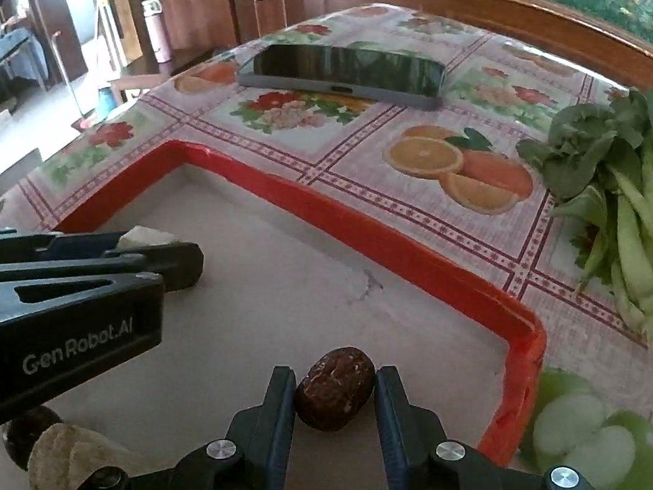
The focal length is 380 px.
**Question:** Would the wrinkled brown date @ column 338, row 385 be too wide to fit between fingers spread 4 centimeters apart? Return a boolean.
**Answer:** false

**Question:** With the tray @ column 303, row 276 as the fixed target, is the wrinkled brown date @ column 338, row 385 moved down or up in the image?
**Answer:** up

